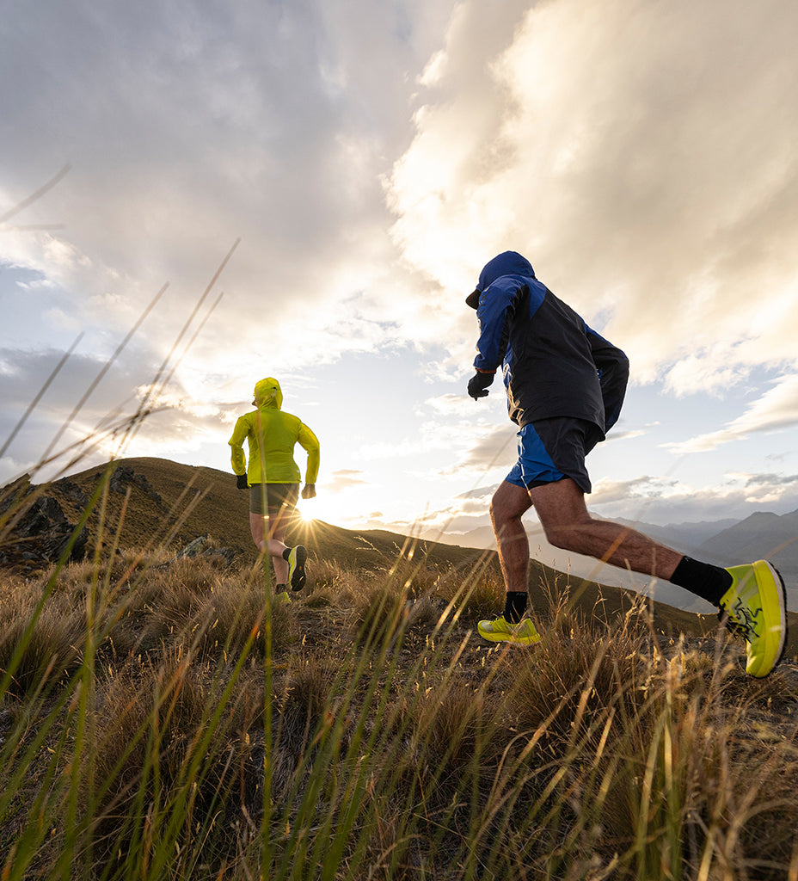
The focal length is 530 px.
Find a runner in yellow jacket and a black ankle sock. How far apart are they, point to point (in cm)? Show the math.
Runner in yellow jacket: at (275, 477), depth ≈ 351.7 cm
Black ankle sock: at (702, 579), depth ≈ 161.0 cm
Offset in the image plane ≈ 176.4 cm
Depth offset = 351.7 - 161.0 = 190.7 cm
Distance = √(offset in the image plane² + depth offset²) = √(176.4² + 190.7²) = 259.8 cm
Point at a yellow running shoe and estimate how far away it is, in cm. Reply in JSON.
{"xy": [757, 614], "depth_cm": 149.0}
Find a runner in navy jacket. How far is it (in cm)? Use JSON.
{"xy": [557, 448], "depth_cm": 177.2}
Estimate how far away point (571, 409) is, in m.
1.82
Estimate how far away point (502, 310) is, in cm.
186.2
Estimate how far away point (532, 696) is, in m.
1.41
